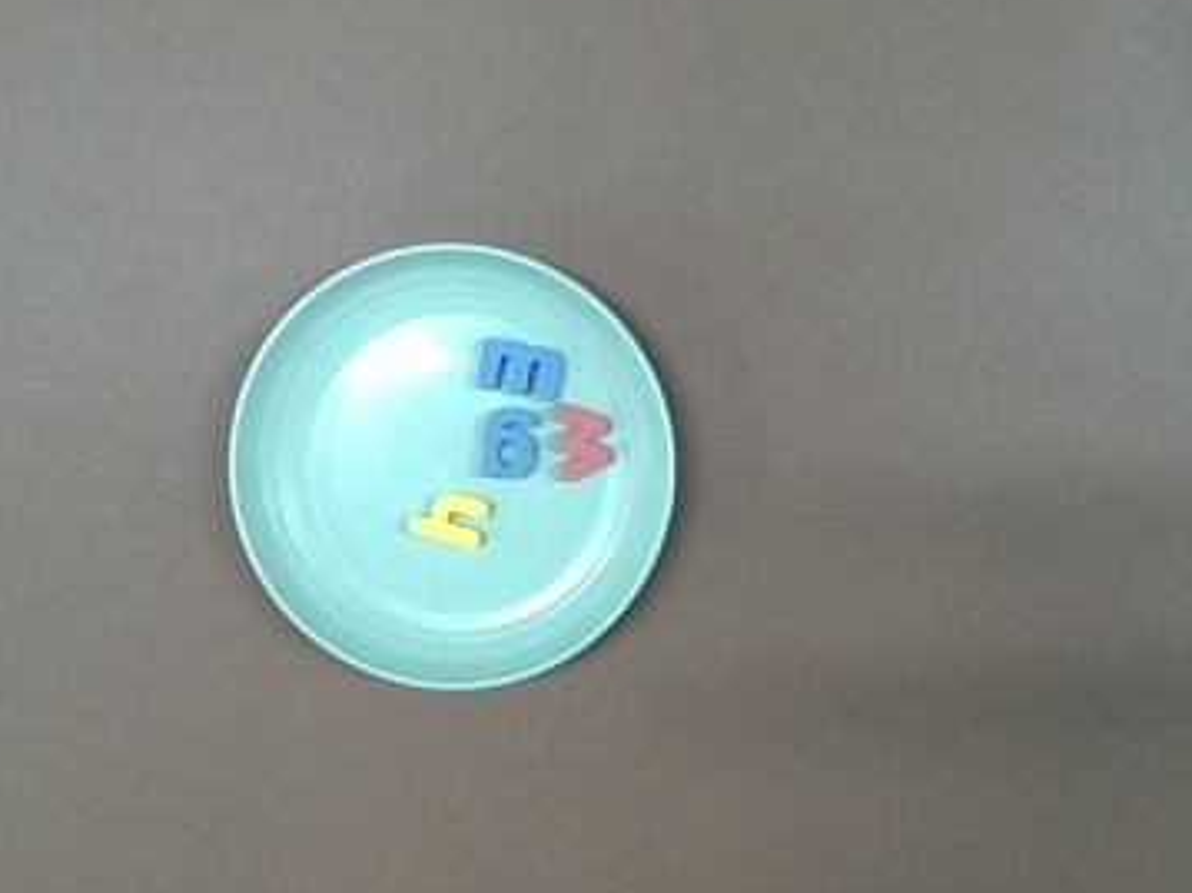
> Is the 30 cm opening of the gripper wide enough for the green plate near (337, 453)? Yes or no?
Yes.
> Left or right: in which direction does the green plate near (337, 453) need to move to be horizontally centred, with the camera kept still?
Right.
